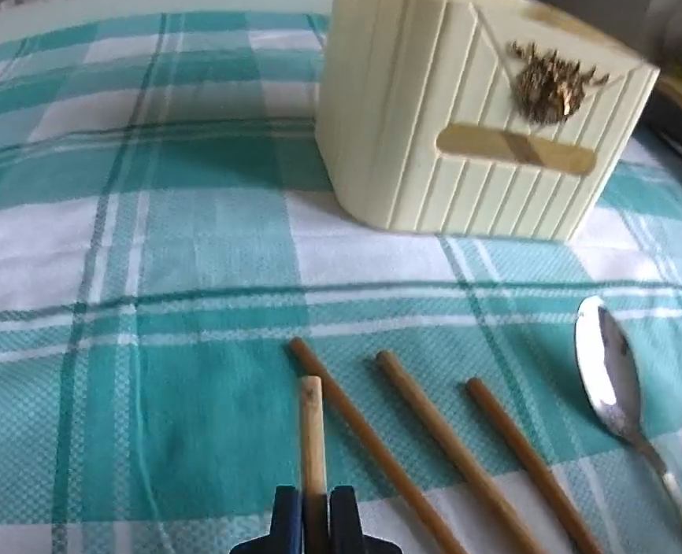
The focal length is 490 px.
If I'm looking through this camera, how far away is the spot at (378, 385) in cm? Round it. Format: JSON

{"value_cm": 18}

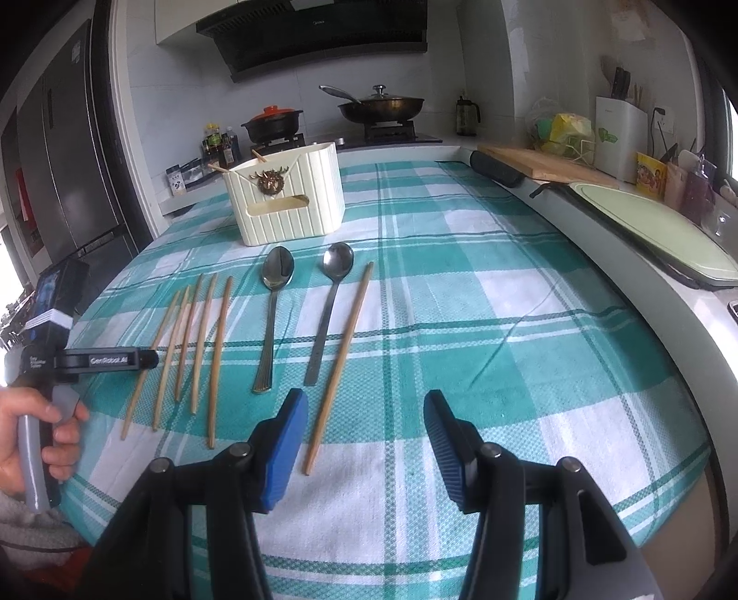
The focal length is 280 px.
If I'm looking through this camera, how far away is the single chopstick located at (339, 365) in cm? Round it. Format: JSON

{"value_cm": 21}

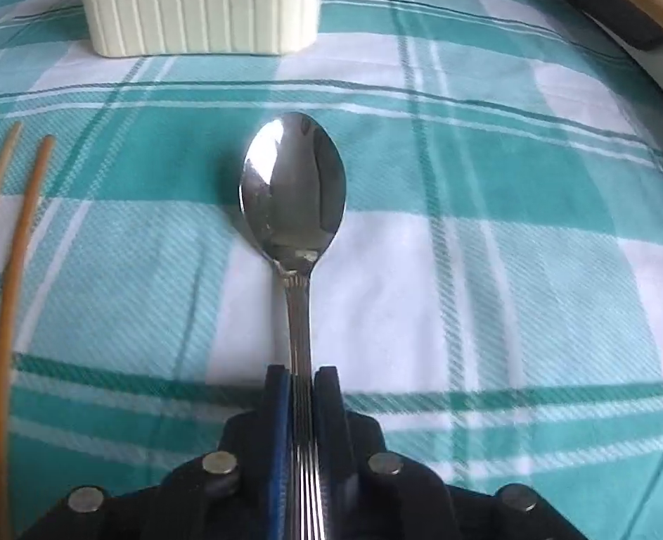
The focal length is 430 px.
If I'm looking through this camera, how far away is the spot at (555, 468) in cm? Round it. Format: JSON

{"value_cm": 12}

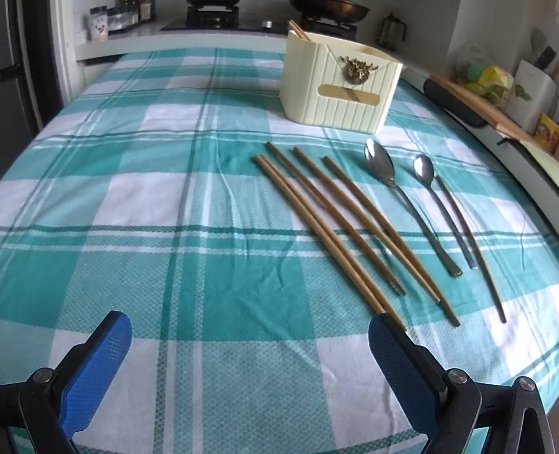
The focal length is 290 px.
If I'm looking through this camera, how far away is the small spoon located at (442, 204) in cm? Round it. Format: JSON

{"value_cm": 32}

